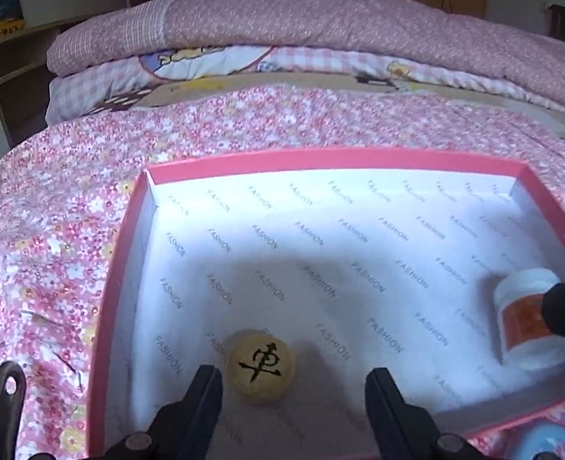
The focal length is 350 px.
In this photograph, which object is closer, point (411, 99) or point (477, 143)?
point (477, 143)

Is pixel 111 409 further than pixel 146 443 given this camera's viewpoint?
Yes

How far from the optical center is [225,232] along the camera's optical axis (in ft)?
0.691

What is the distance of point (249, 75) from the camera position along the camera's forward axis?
656mm

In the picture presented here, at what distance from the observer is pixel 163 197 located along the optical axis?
225 millimetres

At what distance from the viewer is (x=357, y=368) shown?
0.151 m

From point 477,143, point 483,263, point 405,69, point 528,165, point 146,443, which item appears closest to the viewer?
point 146,443

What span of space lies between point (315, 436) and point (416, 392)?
0.052 m

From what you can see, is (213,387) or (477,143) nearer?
(213,387)

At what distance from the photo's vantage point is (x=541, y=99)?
683mm

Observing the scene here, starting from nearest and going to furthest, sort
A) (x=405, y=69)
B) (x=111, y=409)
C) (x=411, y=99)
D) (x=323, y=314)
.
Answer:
(x=111, y=409) → (x=323, y=314) → (x=411, y=99) → (x=405, y=69)

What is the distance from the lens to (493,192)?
0.798 feet

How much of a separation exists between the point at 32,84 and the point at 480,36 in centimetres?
149.7

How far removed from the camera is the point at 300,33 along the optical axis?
0.621 m

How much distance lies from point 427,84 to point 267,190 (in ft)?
2.058

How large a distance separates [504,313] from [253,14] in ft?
2.247

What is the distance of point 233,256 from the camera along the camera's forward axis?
19.8 cm

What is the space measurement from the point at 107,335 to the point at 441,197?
229 millimetres

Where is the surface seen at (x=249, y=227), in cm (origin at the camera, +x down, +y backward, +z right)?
(-0.1, -21.3, -2.0)

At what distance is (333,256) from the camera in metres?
0.198

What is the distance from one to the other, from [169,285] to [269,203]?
0.084 m

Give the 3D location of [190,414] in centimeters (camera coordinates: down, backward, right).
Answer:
(4.9, -8.3, -2.5)

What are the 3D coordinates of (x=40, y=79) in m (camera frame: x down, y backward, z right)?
(-0.660, -1.093, -0.977)
